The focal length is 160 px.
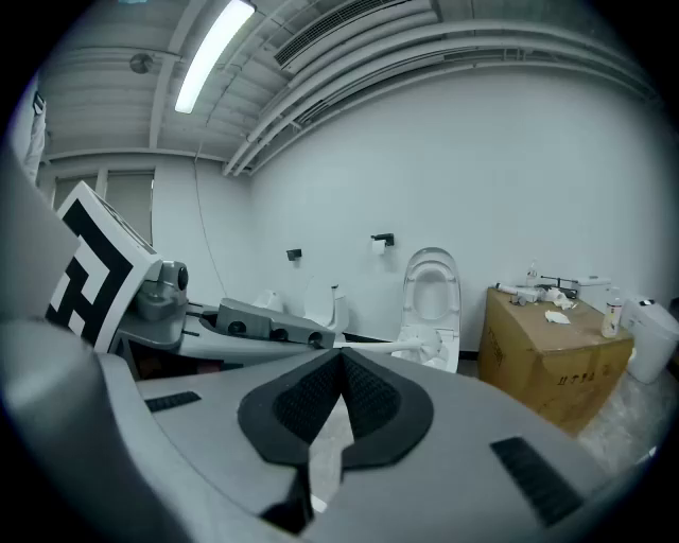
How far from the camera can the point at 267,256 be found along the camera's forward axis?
94.52 inches

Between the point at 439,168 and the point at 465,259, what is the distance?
0.72 m

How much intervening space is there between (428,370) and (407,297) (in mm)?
1026

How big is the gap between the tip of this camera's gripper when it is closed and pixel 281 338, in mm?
41

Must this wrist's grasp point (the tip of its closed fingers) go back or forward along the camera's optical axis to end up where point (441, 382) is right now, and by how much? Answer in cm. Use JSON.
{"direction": "back", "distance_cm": 4.8}

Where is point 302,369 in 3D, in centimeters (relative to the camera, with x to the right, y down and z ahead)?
(-2.1, 5.3, 7.6)

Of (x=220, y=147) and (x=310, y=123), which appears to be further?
(x=220, y=147)

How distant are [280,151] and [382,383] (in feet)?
8.79

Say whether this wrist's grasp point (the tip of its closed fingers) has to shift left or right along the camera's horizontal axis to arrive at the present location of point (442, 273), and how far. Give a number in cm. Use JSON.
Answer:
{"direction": "right", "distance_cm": 62.6}

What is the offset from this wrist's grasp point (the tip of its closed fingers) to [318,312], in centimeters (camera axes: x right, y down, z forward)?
(-20.2, 33.2, 132.4)

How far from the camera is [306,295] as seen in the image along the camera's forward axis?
1.53 m

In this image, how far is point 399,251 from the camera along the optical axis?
4.260 feet

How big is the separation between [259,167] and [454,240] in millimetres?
2843

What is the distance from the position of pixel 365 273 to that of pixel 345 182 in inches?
35.91

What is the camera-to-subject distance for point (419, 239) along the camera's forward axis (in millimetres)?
1190

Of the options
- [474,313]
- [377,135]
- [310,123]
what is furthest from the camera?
[310,123]

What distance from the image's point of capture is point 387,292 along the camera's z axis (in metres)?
1.42

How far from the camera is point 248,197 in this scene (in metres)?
2.48

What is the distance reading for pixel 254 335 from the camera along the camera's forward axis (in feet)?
0.34

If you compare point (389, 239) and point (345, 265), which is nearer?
point (389, 239)

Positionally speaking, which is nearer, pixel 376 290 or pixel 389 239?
pixel 389 239

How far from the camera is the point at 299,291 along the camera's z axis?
2.09 m

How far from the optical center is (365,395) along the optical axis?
0.246 feet

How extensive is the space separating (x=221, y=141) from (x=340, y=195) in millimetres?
2050

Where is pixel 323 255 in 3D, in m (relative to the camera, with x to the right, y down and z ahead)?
(-0.207, -0.171, 1.767)

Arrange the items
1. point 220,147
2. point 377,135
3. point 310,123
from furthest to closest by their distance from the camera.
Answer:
point 220,147 > point 310,123 > point 377,135

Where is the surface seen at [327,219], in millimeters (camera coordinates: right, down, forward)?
(-152, -547, 1652)
